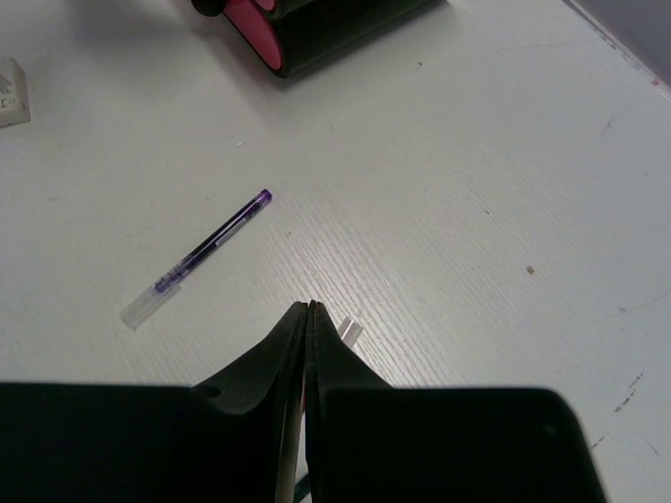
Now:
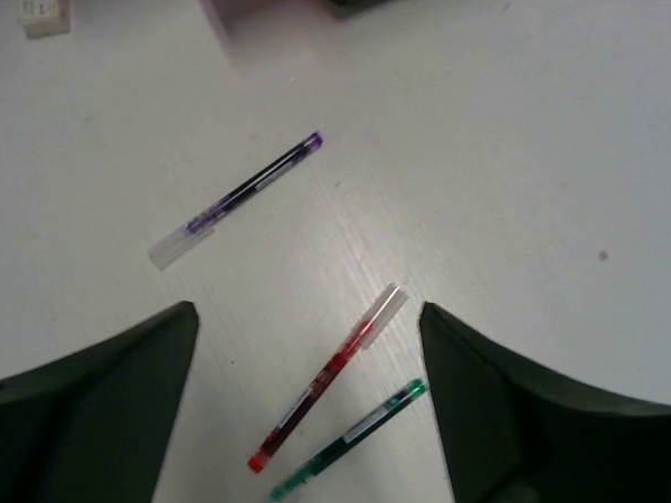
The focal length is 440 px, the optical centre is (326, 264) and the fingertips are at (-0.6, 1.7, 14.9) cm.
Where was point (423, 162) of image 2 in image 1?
[364, 205]
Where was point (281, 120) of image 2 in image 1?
[233, 181]
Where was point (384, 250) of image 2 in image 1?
[337, 288]
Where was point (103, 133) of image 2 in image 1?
[68, 210]
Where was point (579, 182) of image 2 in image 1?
[502, 209]
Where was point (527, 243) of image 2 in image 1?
[463, 266]
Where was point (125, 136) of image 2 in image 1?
[89, 211]
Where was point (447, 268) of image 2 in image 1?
[396, 298]
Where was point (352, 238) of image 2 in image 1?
[307, 280]
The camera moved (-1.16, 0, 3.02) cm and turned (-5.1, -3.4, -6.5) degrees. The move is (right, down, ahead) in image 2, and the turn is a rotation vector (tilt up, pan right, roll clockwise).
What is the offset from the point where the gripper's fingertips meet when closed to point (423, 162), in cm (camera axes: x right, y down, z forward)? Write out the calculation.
Same point in image 1: (364, 205)
Lens distortion: small
With the camera's turn undone = (364, 205) rotated by (5.1, 3.4, 6.5) degrees = (400, 170)
Disparity in x = 400 − 423 = -23 px
Pixels from centre = 400 − 326 = 74 px
Depth = (focal length × move right − pixels from centre × move ahead) ÷ disparity = (440 × (-1.16) − 74 × 3.02) ÷ (-23) = (-510.4 − 223.48) ÷ (-23) = -733.88 ÷ (-23) = 31.9 cm
Right of the camera = (x − centre x) × depth ÷ focal length = (423 − 326) × 31.9 ÷ 440 = 7.0 cm
Down from the camera = (y − centre y) × depth ÷ focal length = (162 − 264) × 31.9 ÷ 440 = -7.4 cm
Offset = (right, down, depth) − fingertips = (7.0, -7.4, 31.9) − (-0.6, 1.7, 14.9) = (7.6, -9.1, 17.0) cm
Between the fingers? no
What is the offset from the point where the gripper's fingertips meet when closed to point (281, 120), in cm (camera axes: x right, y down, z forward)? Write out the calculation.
Same point in image 1: (233, 181)
Lens distortion: small, but the shift is too small to rely on once the turn is undone
Depth ≈ 31.7 cm
Right of the camera = (x − centre x) × depth ÷ focal length = (281 − 326) × 31.7 ÷ 440 = -3.2 cm
Down from the camera = (y − centre y) × depth ÷ focal length = (120 − 264) × 31.7 ÷ 440 = -10.4 cm
Offset = (right, down, depth) − fingertips = (-3.2, -10.4, 31.7) − (-0.6, 1.7, 14.9) = (-2.6, -12.1, 16.8) cm
Between the fingers? no
